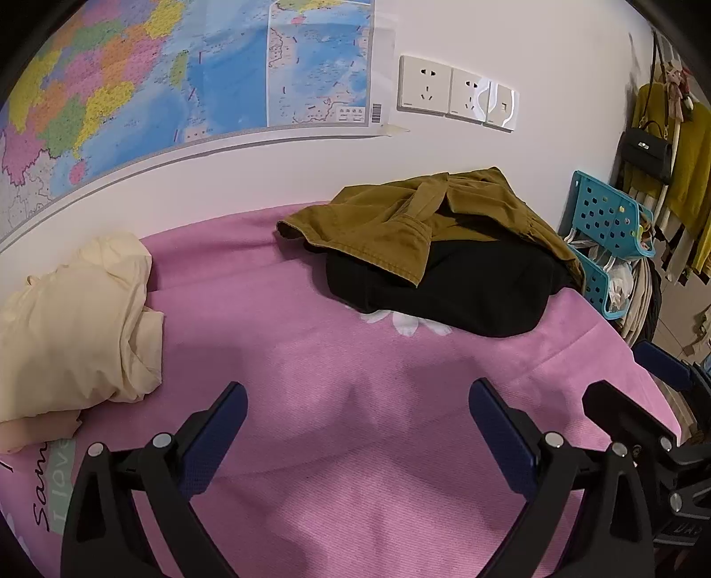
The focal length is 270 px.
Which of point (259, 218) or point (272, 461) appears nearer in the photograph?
point (272, 461)

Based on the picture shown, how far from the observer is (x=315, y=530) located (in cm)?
10.7

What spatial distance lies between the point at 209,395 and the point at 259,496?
7.8cm

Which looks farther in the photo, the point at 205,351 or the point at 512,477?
the point at 205,351

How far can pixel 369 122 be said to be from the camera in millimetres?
267

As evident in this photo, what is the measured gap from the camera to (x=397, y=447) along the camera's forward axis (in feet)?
0.49

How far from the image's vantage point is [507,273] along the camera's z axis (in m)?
0.24

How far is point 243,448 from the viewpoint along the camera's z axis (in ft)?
0.46

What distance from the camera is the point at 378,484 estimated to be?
0.427 feet

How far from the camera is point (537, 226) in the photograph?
25.6cm

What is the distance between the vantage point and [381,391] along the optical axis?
17.8 cm

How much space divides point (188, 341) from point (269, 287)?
3.60 inches

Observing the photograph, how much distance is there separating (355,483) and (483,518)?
0.08m

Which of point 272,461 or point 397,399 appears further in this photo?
point 397,399

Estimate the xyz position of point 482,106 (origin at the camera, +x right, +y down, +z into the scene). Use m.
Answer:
(0.185, -0.288, 0.289)

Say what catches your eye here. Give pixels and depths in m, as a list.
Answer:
- olive jacket [413,222]: 0.221 m

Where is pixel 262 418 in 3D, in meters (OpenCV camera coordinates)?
(-0.060, 0.073, 0.156)

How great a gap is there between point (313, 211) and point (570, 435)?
0.31 m
